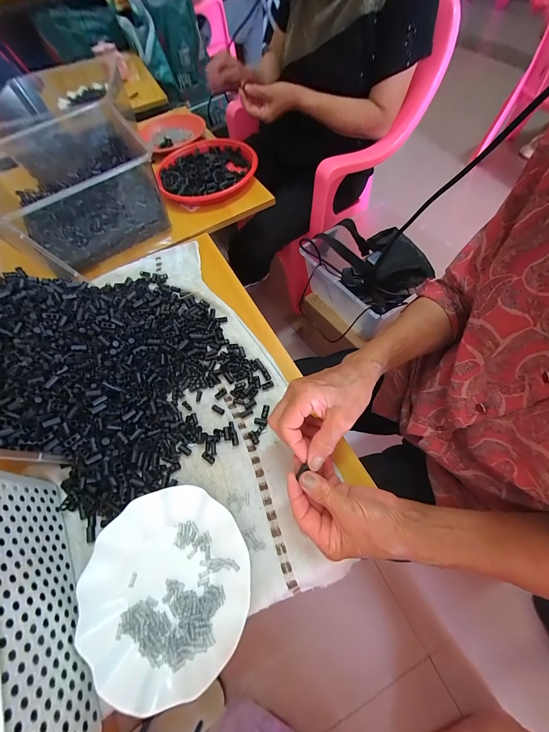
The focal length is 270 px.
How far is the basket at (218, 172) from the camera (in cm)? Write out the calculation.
Edge pixels: (163, 194), (255, 153)
True span ≈ 25.0 cm
Span in pixels = √((255 − 163)² + (194 − 153)²) = 101 px
Depth = focal length × true span ÷ span in pixels = 270 × 25.0 ÷ 101 = 66.8 cm
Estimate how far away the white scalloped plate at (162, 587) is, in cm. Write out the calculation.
Edge pixels: (162, 489), (162, 712)
True span ≈ 24.6 cm
Span in pixels = 712 − 489 = 223 px
Depth = focal length × true span ÷ span in pixels = 270 × 24.6 ÷ 223 = 29.8 cm
